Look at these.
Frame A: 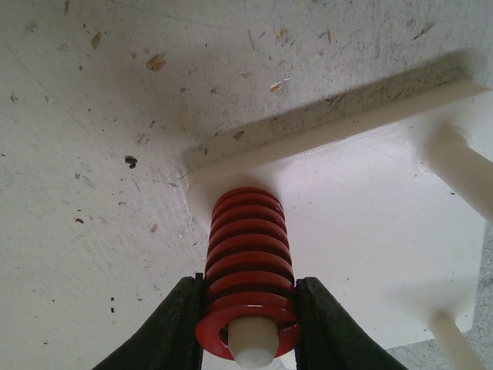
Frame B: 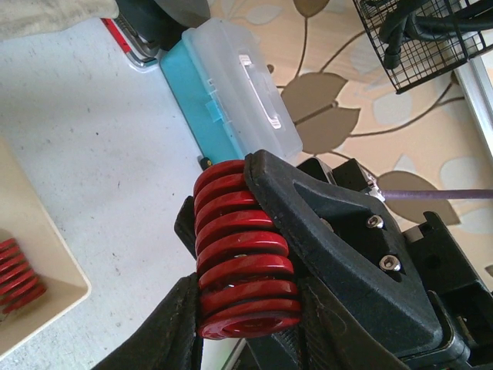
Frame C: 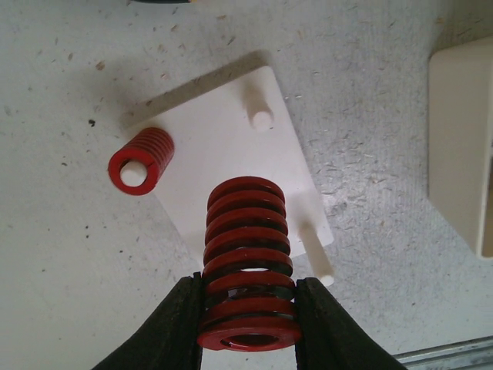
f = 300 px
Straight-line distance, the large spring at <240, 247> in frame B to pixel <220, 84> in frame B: 16.4 inches.
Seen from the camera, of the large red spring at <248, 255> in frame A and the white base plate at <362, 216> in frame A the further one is the white base plate.
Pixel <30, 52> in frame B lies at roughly 12.9 inches from the camera.
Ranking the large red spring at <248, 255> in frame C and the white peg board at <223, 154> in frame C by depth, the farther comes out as the white peg board.
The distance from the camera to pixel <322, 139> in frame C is 9.5 inches.
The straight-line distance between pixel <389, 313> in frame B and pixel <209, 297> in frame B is 2.3 inches.
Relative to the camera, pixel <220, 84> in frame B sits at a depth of 18.1 inches.
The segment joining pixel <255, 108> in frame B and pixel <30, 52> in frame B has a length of 11.2 inches.
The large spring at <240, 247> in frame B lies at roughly 3.3 inches from the camera.
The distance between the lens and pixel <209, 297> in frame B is 3.2 inches.
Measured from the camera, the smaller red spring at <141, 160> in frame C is 6.7 inches away.
